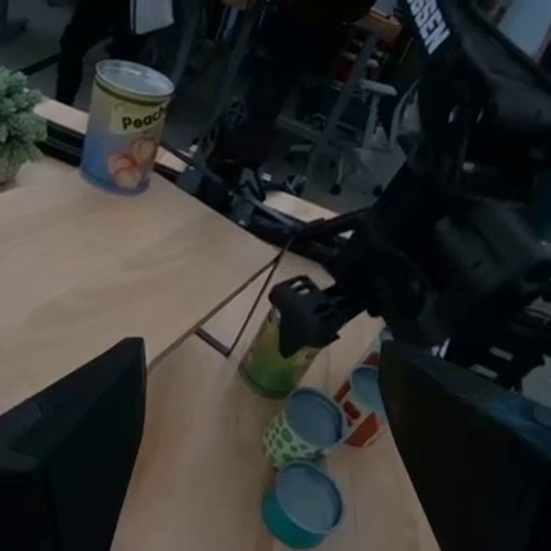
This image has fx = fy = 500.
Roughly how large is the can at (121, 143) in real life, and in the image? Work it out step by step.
True size ≈ 11.6 cm
Edges: (112, 191), (137, 65)
Apparent size = sqrt((137 - 112)^2 + (191 - 65)^2) = 128 px
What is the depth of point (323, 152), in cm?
365.7
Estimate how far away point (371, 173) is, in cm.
379.3
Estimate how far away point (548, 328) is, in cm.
75.8
